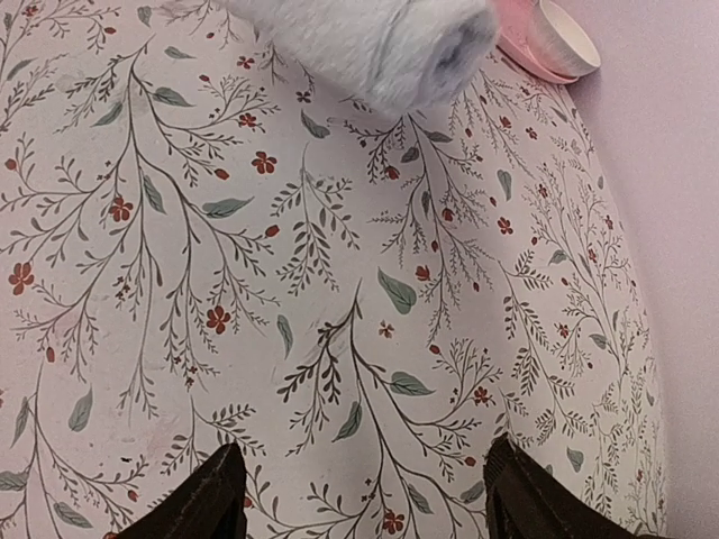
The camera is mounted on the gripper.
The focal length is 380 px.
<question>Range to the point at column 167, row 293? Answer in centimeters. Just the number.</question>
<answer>19.2</answer>
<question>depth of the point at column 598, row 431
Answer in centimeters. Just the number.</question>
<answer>29.1</answer>
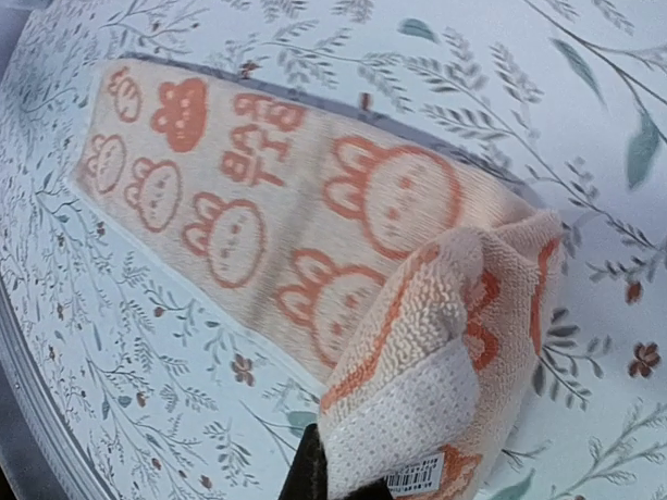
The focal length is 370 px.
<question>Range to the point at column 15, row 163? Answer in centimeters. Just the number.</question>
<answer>39.5</answer>
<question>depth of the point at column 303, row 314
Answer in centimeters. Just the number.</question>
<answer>18.1</answer>
